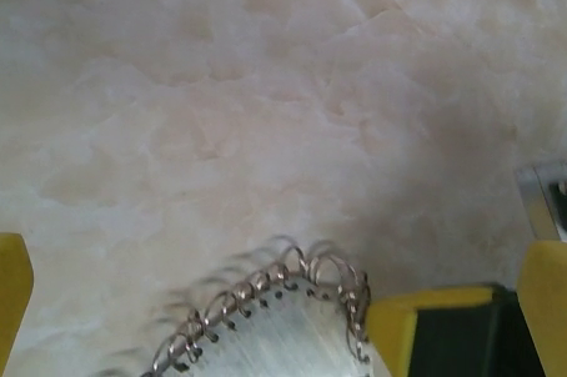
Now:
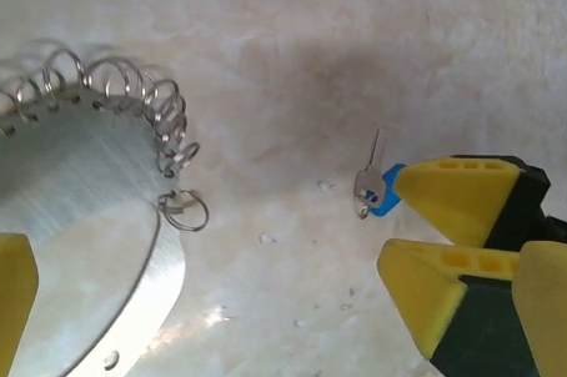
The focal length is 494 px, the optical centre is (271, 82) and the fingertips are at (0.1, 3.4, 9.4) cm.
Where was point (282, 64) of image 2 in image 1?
[448, 236]
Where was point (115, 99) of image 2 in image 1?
[323, 287]
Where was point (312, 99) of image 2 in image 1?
[479, 269]
